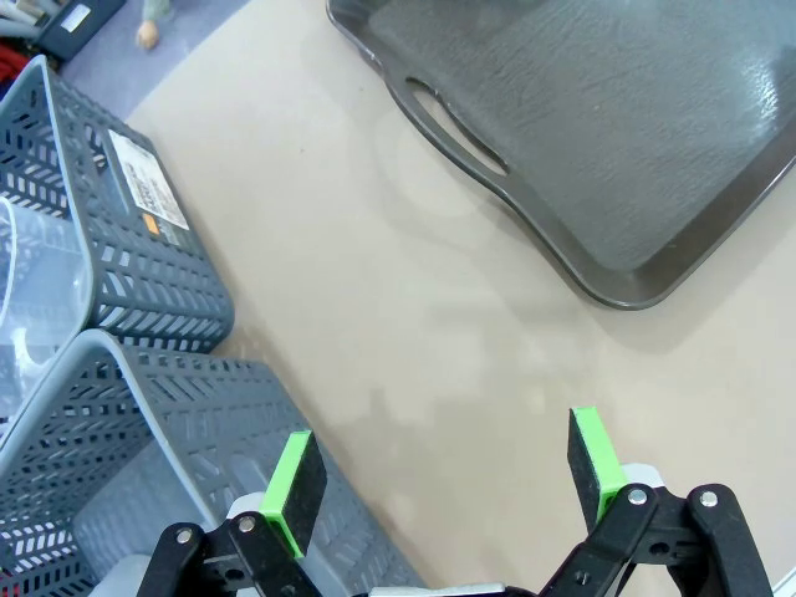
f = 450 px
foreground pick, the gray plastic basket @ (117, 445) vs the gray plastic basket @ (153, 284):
the gray plastic basket @ (153, 284)
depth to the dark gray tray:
22.6 centimetres
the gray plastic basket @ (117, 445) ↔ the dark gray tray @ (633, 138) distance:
37.7 centimetres
